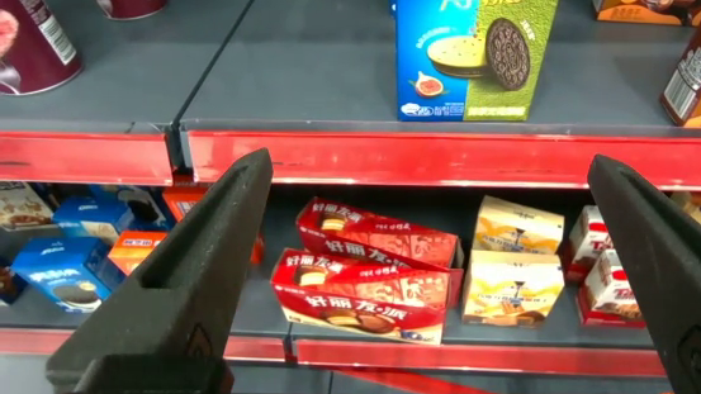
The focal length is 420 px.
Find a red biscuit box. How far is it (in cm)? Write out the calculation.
Position in the image: (350, 295)
Edges: (272, 282), (445, 310)
Size in pixels = sqrt((445 - 272)**2 + (310 - 282)**2) = 175 px
Physical size ~ 22.9 cm
Depth = focal length * physical size / size in pixels = 420 * 22.9 / 175 = 55.0 cm
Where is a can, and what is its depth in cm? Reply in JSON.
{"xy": [41, 62], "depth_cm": 33.6}
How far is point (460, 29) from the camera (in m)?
0.253
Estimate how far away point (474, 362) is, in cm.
61.7
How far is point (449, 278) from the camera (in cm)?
55.3
